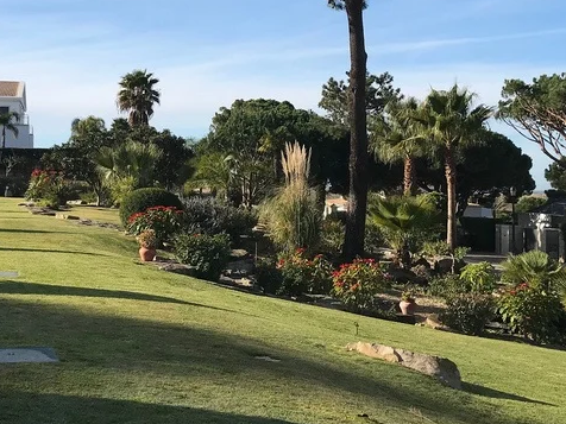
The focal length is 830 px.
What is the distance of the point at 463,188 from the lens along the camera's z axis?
38.6 metres

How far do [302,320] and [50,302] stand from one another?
12.1 ft

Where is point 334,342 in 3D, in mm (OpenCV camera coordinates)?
(544, 1431, 9594)

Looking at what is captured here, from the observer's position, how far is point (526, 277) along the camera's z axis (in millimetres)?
16801

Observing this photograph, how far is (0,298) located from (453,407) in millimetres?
5212

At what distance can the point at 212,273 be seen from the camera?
51.7 ft

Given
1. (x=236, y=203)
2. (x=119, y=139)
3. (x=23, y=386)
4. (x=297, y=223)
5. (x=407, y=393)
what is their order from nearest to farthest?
(x=23, y=386) < (x=407, y=393) < (x=297, y=223) < (x=236, y=203) < (x=119, y=139)

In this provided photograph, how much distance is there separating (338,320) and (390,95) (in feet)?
178

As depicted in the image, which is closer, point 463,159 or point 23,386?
point 23,386

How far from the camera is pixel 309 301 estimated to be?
1536 centimetres

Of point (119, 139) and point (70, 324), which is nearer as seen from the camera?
point (70, 324)

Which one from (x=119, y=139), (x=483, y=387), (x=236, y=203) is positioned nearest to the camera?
(x=483, y=387)

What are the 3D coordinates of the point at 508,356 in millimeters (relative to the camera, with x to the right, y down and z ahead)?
(2845, 1831, 11486)

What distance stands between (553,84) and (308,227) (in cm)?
1664

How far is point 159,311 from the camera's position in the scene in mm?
9657

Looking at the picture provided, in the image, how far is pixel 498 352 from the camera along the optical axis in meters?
12.0

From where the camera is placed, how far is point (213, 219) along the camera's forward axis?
21850 millimetres

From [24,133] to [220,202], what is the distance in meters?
40.7

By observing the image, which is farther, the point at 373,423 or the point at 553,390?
the point at 553,390

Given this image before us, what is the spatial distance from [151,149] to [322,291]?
669 inches

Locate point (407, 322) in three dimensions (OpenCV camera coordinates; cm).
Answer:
(206, 185, 1490)

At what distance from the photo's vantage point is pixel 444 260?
23.0m

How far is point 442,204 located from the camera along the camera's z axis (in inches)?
1492
